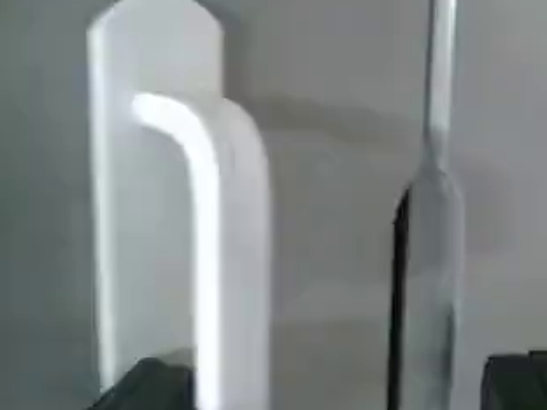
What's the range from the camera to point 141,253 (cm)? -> Along the camera's viewing axis, point 141,253 is 15.5 cm out.
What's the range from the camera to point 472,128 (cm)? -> Along the camera's viewing axis, point 472,128 is 22.0 cm out.
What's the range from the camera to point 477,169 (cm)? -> Along the camera's viewing axis, point 477,169 is 22.5 cm out.
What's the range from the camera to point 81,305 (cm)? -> Along the camera's viewing axis, point 81,305 is 15.6 cm out.
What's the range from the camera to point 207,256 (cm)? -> Along the camera's viewing axis, point 207,256 is 13.6 cm out.
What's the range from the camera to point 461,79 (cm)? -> Along the camera's viewing axis, point 461,79 is 21.2 cm out.
